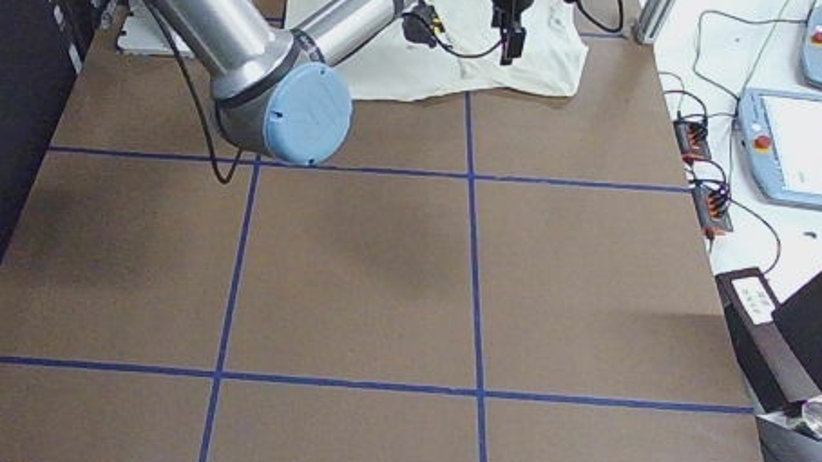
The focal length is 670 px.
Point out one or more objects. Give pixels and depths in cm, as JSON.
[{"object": "black power adapter box", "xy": [774, 375], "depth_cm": 106.7}, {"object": "metal cup", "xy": [819, 417], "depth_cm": 106.2}]
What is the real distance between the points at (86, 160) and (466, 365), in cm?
77.8
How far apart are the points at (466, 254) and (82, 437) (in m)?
0.658
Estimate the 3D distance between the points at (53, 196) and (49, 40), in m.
0.343
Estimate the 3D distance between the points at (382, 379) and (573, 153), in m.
0.574
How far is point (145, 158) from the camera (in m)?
1.256
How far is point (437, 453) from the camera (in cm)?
95.4
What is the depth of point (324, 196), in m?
1.204
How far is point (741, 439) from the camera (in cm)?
96.4
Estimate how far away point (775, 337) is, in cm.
108.1
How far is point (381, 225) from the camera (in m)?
1.172
